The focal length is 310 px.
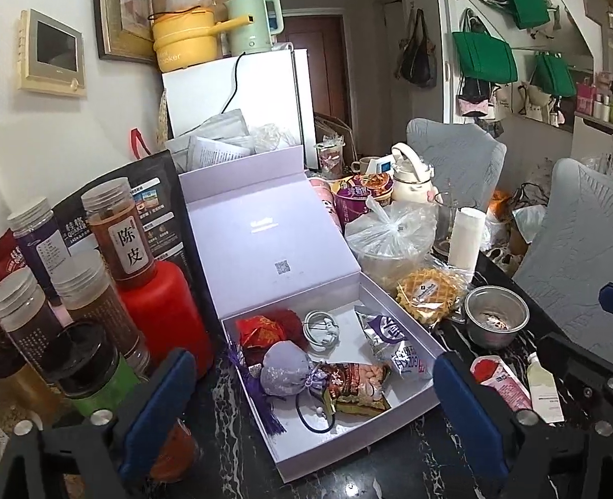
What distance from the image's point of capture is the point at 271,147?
791 millimetres

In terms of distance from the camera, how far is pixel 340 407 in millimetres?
308

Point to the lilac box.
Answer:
(407, 390)

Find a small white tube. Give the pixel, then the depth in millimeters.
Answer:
(542, 385), 281 millimeters

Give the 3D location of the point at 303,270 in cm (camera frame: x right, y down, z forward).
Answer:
(-0.4, 3.1, 45.7)

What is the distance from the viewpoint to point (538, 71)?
1571 millimetres

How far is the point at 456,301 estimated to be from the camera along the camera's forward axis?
421mm

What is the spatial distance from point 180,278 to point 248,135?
1.383 ft

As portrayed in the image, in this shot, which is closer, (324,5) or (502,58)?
(502,58)

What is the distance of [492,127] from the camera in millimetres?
1803

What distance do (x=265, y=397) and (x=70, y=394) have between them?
8.55 inches

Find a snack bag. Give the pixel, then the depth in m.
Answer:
(359, 385), 0.314 m

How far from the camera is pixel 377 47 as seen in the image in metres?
2.717

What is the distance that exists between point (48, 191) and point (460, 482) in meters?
0.683

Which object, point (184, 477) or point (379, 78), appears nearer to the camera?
point (184, 477)

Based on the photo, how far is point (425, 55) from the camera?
1825 mm

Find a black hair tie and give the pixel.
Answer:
(315, 418)

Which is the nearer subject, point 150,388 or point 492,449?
point 492,449

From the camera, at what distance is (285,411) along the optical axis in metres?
0.334

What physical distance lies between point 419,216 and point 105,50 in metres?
0.800

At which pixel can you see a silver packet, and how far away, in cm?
(394, 347), 35.1 cm

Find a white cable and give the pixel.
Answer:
(321, 329)

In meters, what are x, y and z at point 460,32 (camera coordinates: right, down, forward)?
(0.925, -1.342, 1.402)
